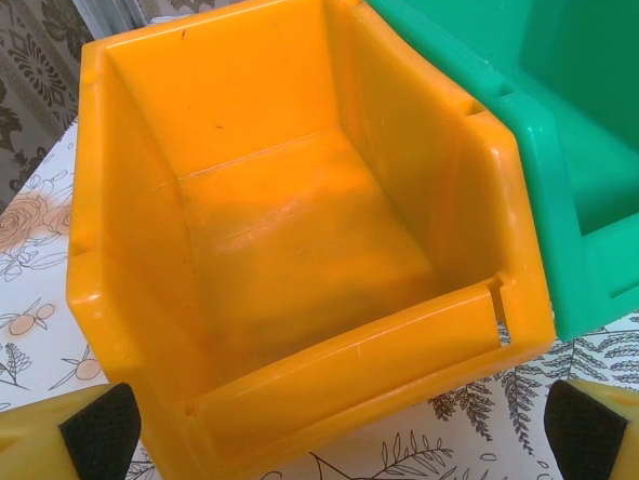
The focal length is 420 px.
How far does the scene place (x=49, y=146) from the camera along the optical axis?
0.360 meters

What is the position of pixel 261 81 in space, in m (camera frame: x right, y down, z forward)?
(-0.029, -0.080, 0.216)

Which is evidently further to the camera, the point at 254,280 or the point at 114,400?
the point at 254,280

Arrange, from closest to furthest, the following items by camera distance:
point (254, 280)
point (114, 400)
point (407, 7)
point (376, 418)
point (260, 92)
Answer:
point (114, 400) → point (376, 418) → point (407, 7) → point (254, 280) → point (260, 92)

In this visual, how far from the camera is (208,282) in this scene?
0.639ft

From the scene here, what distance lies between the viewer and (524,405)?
14.1 cm

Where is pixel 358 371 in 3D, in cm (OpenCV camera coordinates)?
(1.1, 3.7, 11.7)

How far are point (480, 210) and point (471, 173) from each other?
0.011 meters

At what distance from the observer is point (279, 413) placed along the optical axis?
0.116 m

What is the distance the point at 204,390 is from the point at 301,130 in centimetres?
15.6

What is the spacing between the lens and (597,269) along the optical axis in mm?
125

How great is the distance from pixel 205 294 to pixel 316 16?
0.462 feet

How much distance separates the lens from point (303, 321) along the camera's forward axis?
17.5 centimetres

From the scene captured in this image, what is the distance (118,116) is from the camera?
0.541 feet

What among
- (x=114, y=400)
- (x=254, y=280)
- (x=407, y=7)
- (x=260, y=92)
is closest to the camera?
(x=114, y=400)

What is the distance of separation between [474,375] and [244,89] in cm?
17.1

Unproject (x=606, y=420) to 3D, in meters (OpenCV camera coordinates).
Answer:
(0.050, 0.032, 0.071)

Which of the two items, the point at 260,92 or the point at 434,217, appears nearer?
the point at 434,217

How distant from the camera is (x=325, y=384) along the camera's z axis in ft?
0.381

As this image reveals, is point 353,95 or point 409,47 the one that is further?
point 353,95

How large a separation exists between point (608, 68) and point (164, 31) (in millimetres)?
214

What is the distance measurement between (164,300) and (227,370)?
44mm

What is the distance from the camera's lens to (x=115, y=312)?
0.101m
